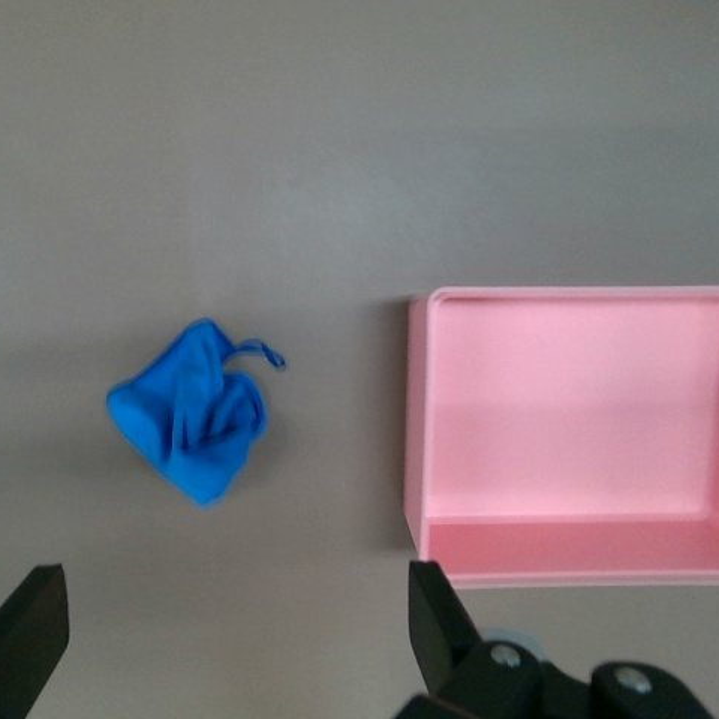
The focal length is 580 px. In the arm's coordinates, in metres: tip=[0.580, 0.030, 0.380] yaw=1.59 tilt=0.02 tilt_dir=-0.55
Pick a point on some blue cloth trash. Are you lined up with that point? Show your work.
Blue cloth trash: at (190, 415)
Going straight down, the gripper lands at: (265, 369)
Offset right in the image ≈ -0.064 m
Offset up in the image ≈ -0.031 m
Image right, in the arm's axes = (cos(yaw), sin(yaw)) = (cos(1.59), sin(1.59)) = (-0.019, 1.000)
Image up, in the arm's axes = (-sin(yaw), cos(yaw)) = (-1.000, -0.019)
Move = offset right × image right + offset up × image up = -0.064 × (-0.019, 1.000) + (-0.031) × (-1.000, -0.019) = (0.032, -0.063) m
New position = tip + move = (0.580, 0.030) + (0.032, -0.063) = (0.612, -0.033) m
Length of the move = √(0.032² + (-0.063)²) = 0.071 m
Lined up (within 0.02 m)? 0.071 ≥ 0.02, so no
